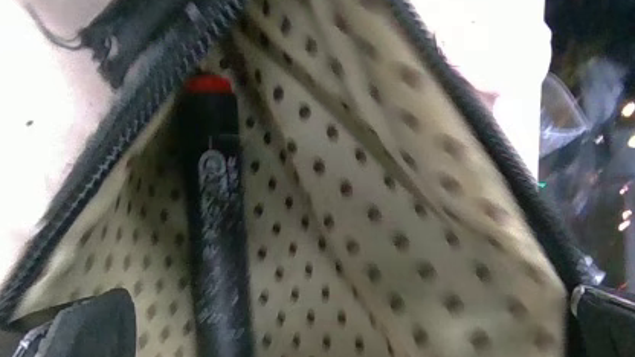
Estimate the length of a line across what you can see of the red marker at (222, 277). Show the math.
Actual size ≈ 1.6 cm
Opposite edges: (191, 280), (247, 276)
Size in the image = sqrt((247 - 191)^2 + (280 - 276)^2) = 56 px
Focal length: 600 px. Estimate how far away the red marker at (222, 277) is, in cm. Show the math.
Distance = focal length * actual size / size in the image = 600 * 1.6 / 56 = 17.1 cm
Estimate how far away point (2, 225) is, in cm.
13.8
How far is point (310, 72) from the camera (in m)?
0.131
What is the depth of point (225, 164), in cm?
16.8
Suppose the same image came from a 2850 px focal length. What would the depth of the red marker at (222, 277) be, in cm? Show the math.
Distance = focal length * actual size / size in the image = 2850 * 1.6 / 56 = 81.4 cm
